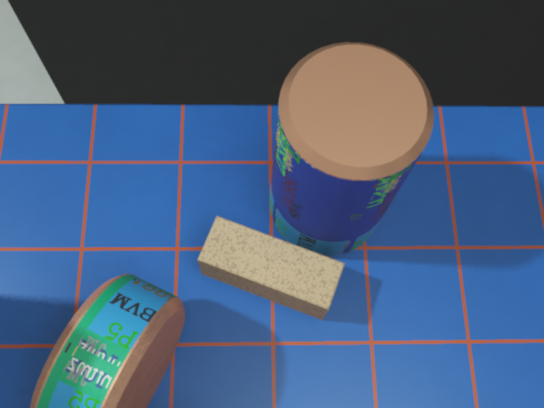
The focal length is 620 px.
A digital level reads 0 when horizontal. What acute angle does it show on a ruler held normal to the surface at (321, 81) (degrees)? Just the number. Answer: 90
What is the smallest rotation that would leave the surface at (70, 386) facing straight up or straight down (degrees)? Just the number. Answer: 21
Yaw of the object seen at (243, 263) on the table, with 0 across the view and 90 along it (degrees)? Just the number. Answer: 21
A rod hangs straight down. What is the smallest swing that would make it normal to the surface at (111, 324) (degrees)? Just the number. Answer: 20
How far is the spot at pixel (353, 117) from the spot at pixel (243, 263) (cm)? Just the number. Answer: 10.7
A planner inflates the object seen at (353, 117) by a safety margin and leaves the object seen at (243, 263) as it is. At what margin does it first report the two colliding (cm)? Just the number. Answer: 0.6
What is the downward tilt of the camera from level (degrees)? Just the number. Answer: 69
